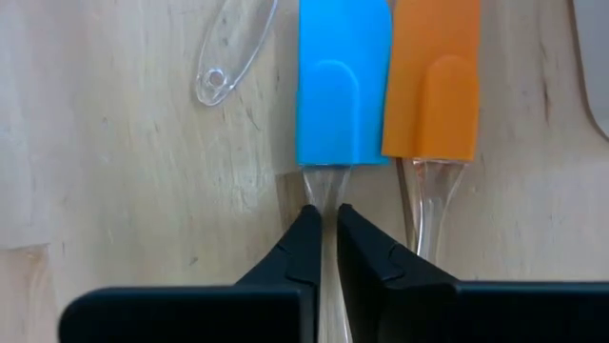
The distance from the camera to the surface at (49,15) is 96mm.
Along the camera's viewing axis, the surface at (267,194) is 98mm out.
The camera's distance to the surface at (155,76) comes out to 96mm.
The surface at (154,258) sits 100mm from the camera.
